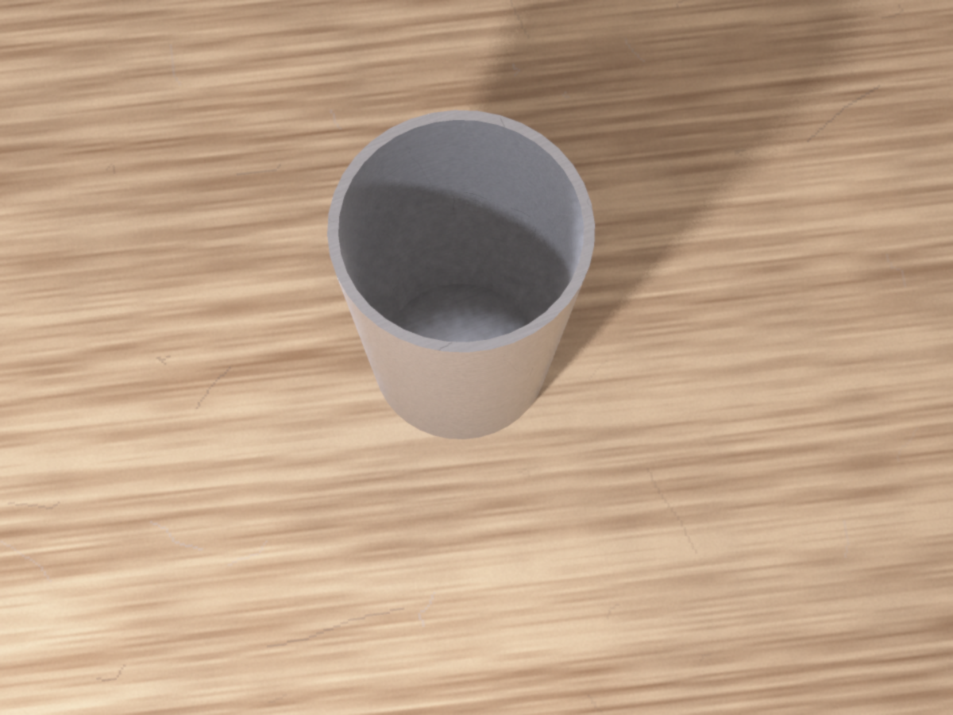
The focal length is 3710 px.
The spot at x=130, y=414: less than 700 millimetres from camera?

No

What's the depth to the cup seen at x=461, y=265? In millimetres, please. Leave out the unit.

1087

dist the spot at x=457, y=144 to the cup seen at x=461, y=265? In millimetres, please. Leave out the unit.

63

Determine the distance from the spot at x=407, y=8 to the spot at x=312, y=167. In millimetres, please. Leave out the unit.

61

Quick one: depth of the spot at x=312, y=167? In millimetres, please. Leave out the unit.

1115

The spot at x=202, y=702 — depth? In millimetres, please. Leave out the unit.

1048

Please tell me the depth of the spot at x=457, y=144 as seen from the camera. In millimetres, please. Leave out the unit.

1032

